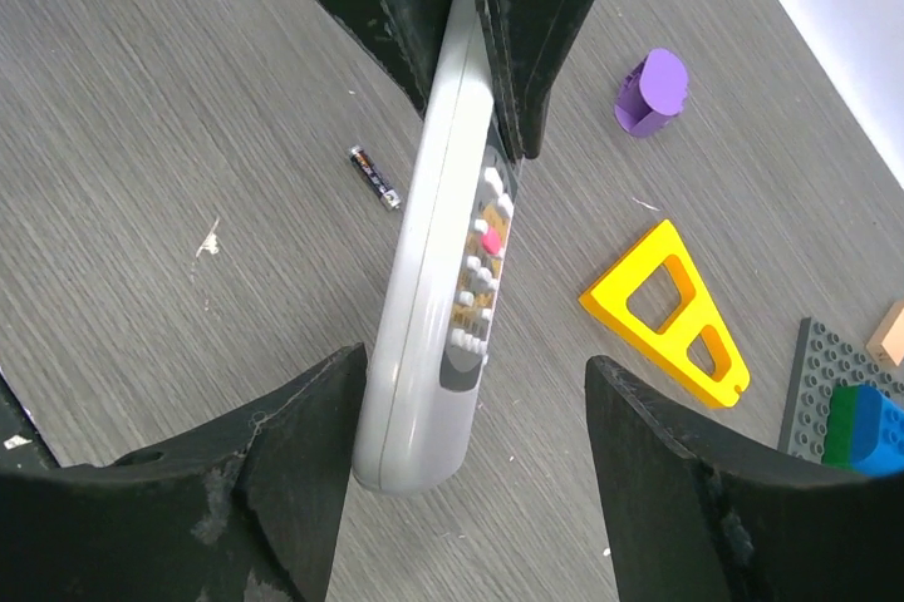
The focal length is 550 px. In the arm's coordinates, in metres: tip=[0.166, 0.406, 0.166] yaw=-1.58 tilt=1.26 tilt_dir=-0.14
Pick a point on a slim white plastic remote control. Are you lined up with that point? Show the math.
Slim white plastic remote control: at (431, 348)
Going straight down, the gripper lands at: (472, 364)
Offset right in the picture ≈ -0.020 m
Offset up in the picture ≈ -0.004 m
Picture right, in the arm's axes = (cos(yaw), sin(yaw)) = (cos(-1.58), sin(-1.58)) = (-0.009, -1.000)
Picture up, in the arm's axes = (-sin(yaw), cos(yaw)) = (1.000, -0.009)
Move = offset right * picture right + offset up * picture up = -0.020 * (-0.009, -1.000) + (-0.004) * (1.000, -0.009) = (-0.004, 0.020) m
New position = tip + move = (0.166, 0.406) + (-0.004, 0.020) = (0.162, 0.426) m
Distance to move = sqrt((-0.004)^2 + 0.020^2) = 0.02040 m
Lined up (within 0.02 m)? 0.02040 >= 0.02, so no
